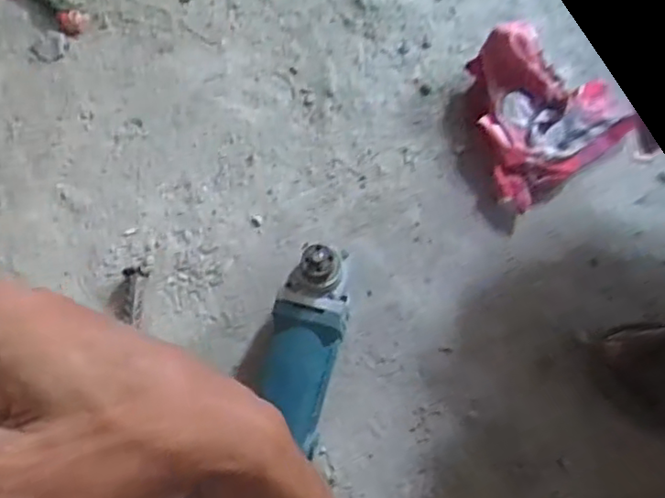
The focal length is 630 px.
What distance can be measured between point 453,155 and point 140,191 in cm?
33.9

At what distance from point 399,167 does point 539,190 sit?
0.486 ft

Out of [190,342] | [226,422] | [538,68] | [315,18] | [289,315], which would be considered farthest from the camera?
[315,18]

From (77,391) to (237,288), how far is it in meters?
0.437

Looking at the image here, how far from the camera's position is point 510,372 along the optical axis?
2.098ft

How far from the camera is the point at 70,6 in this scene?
0.746 m

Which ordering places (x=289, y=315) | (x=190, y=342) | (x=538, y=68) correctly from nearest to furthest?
(x=289, y=315) < (x=190, y=342) < (x=538, y=68)

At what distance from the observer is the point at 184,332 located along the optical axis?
2.009 ft

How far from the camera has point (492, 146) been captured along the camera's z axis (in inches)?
26.01

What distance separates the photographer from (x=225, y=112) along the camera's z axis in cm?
70.5

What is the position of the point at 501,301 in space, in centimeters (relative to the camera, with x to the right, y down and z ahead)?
(16.7, 5.2, 62.3)

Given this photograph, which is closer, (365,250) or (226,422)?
(226,422)

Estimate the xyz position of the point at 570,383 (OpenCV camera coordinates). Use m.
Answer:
(0.235, 0.132, 0.621)

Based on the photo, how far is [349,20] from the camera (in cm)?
75.5

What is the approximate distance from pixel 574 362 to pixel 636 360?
0.074m

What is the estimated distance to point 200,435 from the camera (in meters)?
0.198

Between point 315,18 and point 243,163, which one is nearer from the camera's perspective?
point 243,163

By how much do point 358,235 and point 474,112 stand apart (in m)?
0.188

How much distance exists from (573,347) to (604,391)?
64 millimetres

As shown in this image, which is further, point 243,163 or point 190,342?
point 243,163

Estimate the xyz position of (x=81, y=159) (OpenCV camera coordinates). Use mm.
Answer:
(-272, -96, 680)

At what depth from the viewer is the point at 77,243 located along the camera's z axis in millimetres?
645

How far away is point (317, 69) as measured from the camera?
2.386 ft
